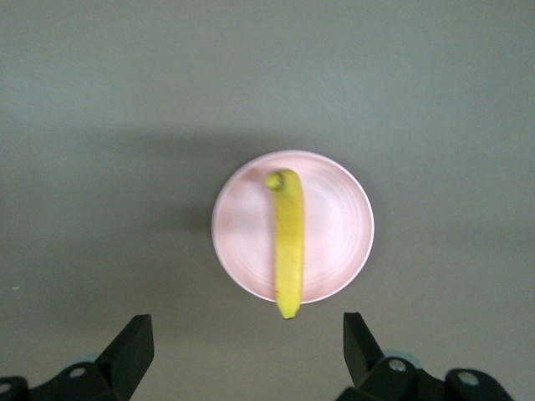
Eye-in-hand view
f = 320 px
1. Can I get the width of the banana? Give it in cm.
3.5 cm
2. Report the point-to-point distance between the plate at (338, 225) and the banana at (288, 243). Give it in cm.
7.4 cm
